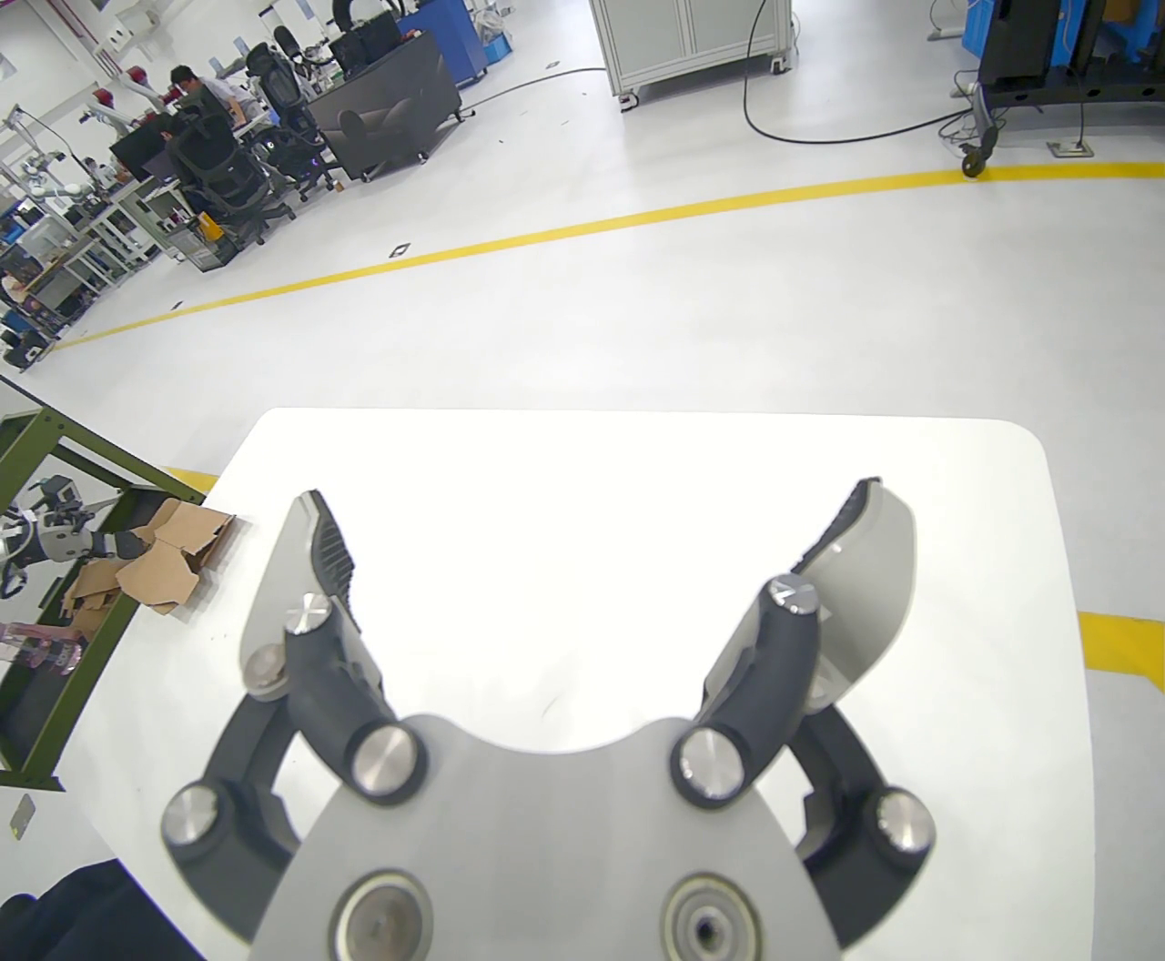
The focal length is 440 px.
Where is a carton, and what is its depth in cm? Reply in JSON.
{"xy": [168, 560], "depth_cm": 56.5}
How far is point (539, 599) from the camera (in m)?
0.40
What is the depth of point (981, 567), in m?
0.28
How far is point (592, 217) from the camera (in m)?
1.95
